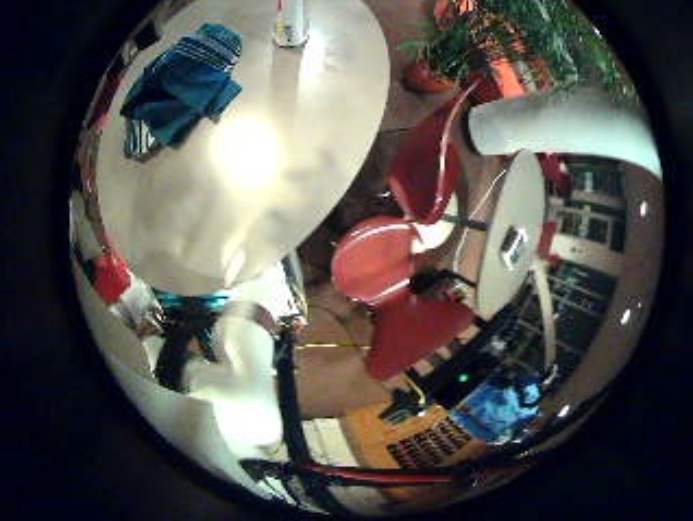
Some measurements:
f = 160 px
Depth estimate for the spot at pixel [419, 240], please. Use a full sentence. From the viewpoint of this photo, the spot at pixel [419, 240] is 31.2 inches away.
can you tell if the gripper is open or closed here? no, the gripper's jaws can't be made out clearly enough to say.
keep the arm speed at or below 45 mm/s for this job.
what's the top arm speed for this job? 45 mm/s
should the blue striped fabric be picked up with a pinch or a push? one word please pinch
Find the difference in distance from the camera, the spot at pixel [454, 247] versus the table at pixel [260, 184]. Use a full sentence. The range offset of the spot at pixel [454, 247] beyond the table at pixel [260, 184] is 56.0 inches.
Find the distance between the table at pixel [260, 184] and the spot at pixel [419, 240]. Use a full sentence. The actual distance between the table at pixel [260, 184] and the spot at pixel [419, 240] is close to 30.1 inches.
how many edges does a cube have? 12 edges
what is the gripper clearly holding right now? nothing that i can make out
